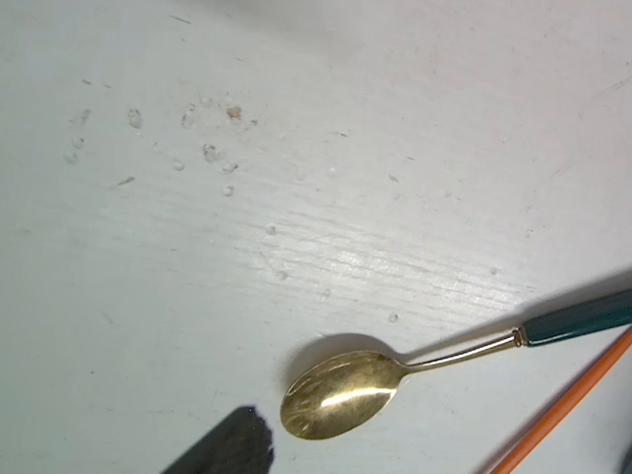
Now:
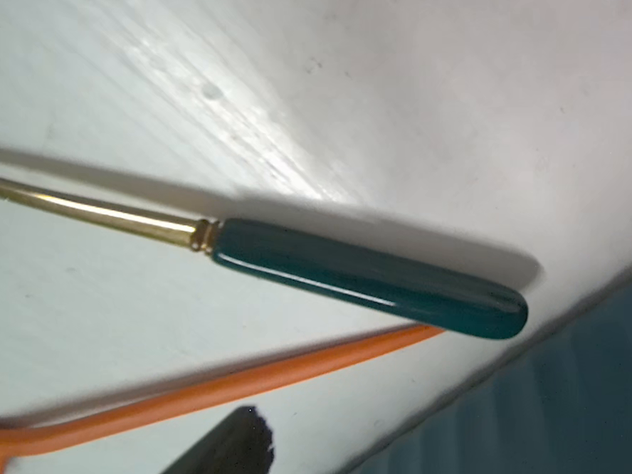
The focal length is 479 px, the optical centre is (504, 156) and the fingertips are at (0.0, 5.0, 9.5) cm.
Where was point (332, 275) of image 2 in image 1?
[583, 322]
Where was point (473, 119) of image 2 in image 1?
[607, 208]
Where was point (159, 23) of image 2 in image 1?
[466, 256]
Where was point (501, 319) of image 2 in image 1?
out of view
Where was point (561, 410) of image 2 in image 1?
out of view
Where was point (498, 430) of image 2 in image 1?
out of view
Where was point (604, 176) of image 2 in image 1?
out of view
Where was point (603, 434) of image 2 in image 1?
out of view
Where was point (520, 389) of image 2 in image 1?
out of view
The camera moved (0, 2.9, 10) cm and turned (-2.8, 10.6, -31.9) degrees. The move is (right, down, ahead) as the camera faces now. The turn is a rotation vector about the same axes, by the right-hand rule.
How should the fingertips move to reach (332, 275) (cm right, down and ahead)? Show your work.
In image 1: (583, 322)
Lens distortion: small, but non-square pixels can throw off triangulation
Depth: about 12.1 cm
Right of the camera: about -4.3 cm
Down from the camera: about 2.8 cm
Offset = (right, down, depth) - fingertips = (-4.3, 2.8, 12.1) - (0.0, 5.0, 9.5) = (-4.3, -2.2, 2.6) cm
Is that point where the fingertips would close? no
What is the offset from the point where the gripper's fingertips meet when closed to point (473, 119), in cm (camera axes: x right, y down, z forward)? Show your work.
In image 1: (607, 208)
Lens distortion: small, but non-square pixels can throw off triangulation
Depth: about 11.4 cm
Right of the camera = (x - centre x) * depth / focal length = (473 - 504) * 11.4 / 479 = -0.7 cm
Down from the camera = (y - centre y) * depth / focal length = (119 - 156) * 11.4 / 479 = -0.9 cm
Offset = (right, down, depth) - fingertips = (-0.7, -0.9, 11.4) - (0.0, 5.0, 9.5) = (-0.7, -5.9, 1.9) cm
Is that point where the fingertips would close? no
